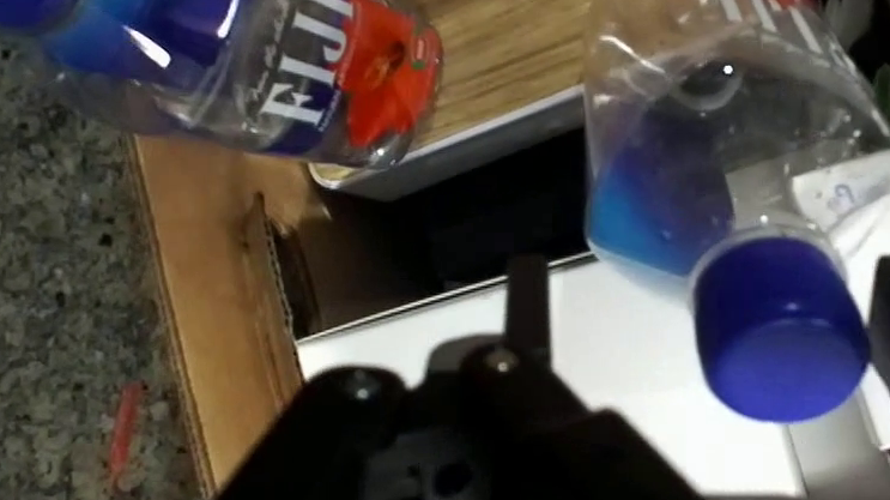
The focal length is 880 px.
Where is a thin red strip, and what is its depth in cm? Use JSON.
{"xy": [127, 434], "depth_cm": 42.2}
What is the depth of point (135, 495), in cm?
42.0
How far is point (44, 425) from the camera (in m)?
0.43
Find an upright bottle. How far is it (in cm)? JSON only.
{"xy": [240, 50], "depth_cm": 22.3}
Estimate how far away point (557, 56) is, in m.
0.33
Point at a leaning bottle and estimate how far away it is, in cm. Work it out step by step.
Pixel: (719, 116)
Edge pixels: (616, 268), (856, 67)
Apparent span = √((856 - 616)² + (268 - 67)²) = 313 px
True span ≈ 7.2 cm
Depth = focal length × true span / apparent span = 880 × 7.2 / 313 = 20.2 cm
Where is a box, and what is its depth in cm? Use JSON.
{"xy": [210, 259], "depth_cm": 27.8}
